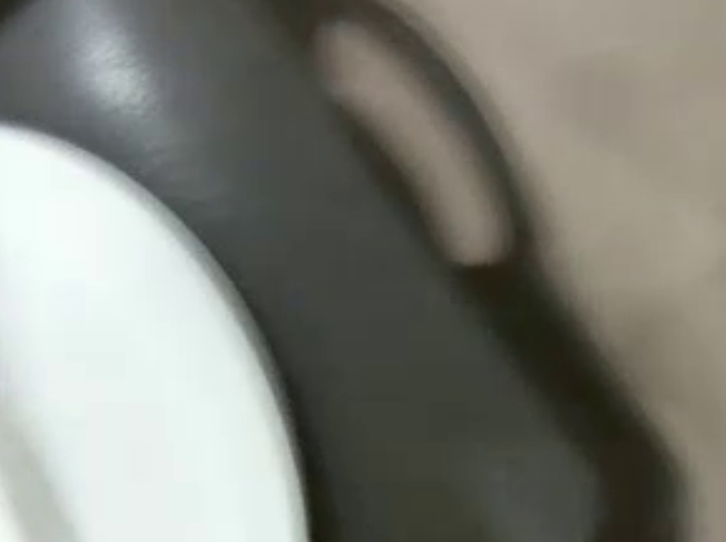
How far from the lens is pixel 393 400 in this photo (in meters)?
0.260

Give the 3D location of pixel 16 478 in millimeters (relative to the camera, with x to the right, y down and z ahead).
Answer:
(-108, 61, 262)

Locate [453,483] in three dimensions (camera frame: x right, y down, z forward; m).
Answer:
(0.025, 0.060, 0.255)

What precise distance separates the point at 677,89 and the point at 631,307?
6.9 centimetres

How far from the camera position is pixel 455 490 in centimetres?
25.4

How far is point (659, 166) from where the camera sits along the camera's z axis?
0.260m

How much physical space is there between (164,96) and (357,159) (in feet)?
0.221

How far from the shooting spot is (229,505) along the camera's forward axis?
0.244 m

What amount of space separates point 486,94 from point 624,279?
0.070 meters

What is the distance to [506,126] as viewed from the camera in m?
0.268

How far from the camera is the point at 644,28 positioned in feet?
0.873

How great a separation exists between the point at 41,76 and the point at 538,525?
215 mm

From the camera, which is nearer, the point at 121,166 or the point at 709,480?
the point at 709,480

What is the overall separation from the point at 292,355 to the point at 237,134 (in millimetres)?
70

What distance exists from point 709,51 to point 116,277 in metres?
0.189

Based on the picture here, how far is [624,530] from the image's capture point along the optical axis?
24.2cm

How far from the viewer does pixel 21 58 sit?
294 millimetres

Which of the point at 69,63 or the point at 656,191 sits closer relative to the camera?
the point at 656,191

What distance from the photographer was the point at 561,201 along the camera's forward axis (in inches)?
10.36

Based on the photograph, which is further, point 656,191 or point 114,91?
point 114,91

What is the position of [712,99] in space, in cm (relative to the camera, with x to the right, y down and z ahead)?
(10.4, -5.4, 26.0)
